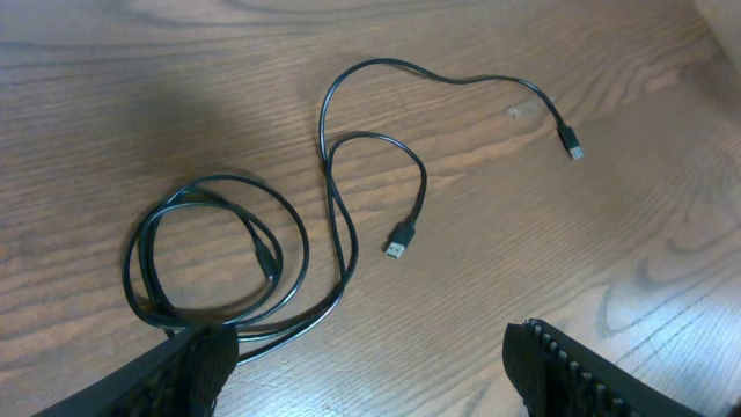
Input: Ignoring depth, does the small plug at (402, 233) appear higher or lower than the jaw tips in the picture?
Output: higher
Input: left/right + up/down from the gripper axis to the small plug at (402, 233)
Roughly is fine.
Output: right by 1 inch / down by 4 inches
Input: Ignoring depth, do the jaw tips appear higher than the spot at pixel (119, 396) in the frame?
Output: yes
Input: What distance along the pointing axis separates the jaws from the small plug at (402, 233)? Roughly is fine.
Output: 9 inches
